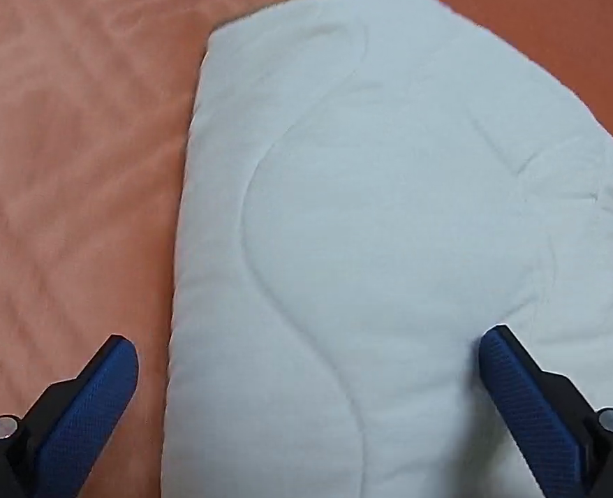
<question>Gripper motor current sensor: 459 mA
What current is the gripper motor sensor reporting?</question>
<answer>The gripper motor sensor is reporting 459 mA.</answer>
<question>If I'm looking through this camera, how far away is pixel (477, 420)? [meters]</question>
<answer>0.111 m</answer>
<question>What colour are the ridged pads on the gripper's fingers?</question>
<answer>The ridged pads on the gripper's fingers are blue.</answer>
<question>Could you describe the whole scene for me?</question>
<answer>A pale, padded piece of fabric with curved stitching lies on an orange cloth surface. Two gripper fingers with blue pads and black backs reach in from the lower left and lower right corners.</answer>
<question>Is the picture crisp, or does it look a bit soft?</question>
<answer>The picture looks a bit soft, with fine fabric detail smoothed out.</answer>
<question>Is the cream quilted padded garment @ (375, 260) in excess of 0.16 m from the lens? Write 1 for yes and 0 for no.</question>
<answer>0</answer>
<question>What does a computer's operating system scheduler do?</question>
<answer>It decides which processes or threads get to run on the processor and when.</answer>
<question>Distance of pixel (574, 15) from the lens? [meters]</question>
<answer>0.458 m</answer>
